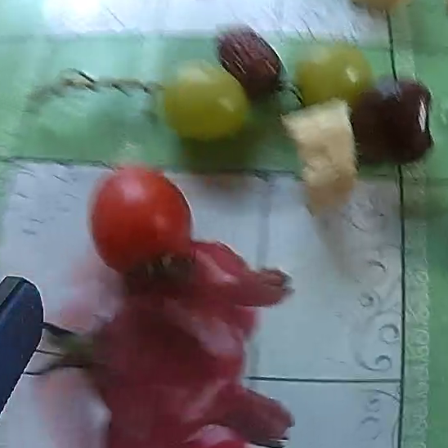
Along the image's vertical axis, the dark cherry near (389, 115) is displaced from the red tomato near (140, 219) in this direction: up.
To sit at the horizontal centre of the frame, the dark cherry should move left.
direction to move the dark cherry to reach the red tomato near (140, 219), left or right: left
